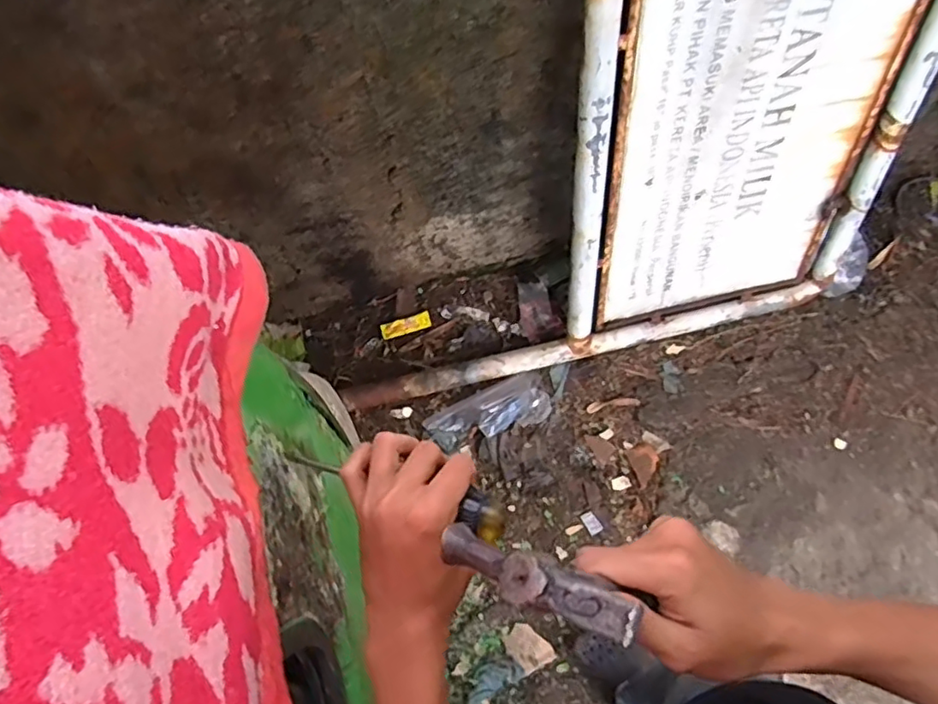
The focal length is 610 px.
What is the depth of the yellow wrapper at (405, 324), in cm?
158.3
